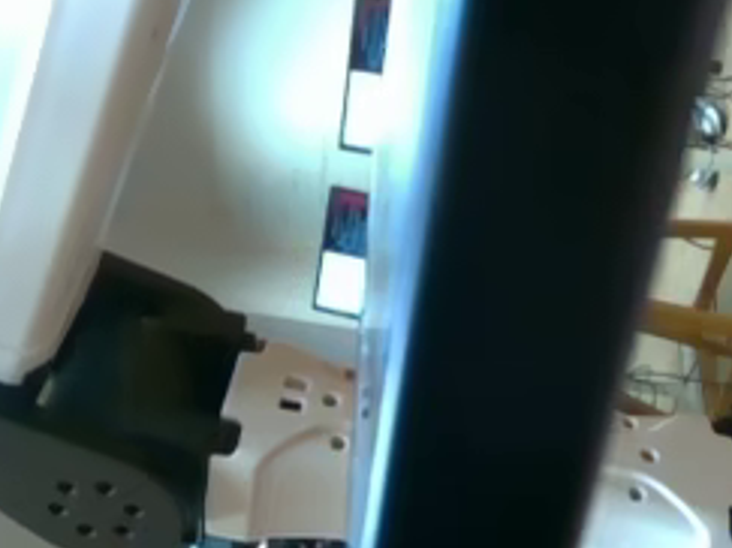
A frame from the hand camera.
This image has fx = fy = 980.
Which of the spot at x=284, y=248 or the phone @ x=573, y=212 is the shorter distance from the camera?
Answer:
The phone @ x=573, y=212.
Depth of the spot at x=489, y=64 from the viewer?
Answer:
About 0.052m.
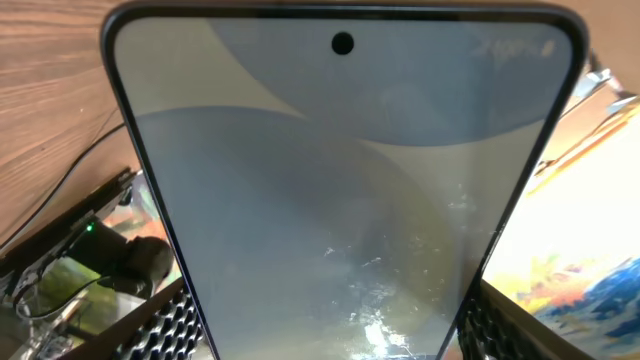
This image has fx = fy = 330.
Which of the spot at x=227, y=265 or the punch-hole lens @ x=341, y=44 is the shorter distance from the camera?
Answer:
The punch-hole lens @ x=341, y=44.
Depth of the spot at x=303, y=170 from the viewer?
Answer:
About 0.067m.
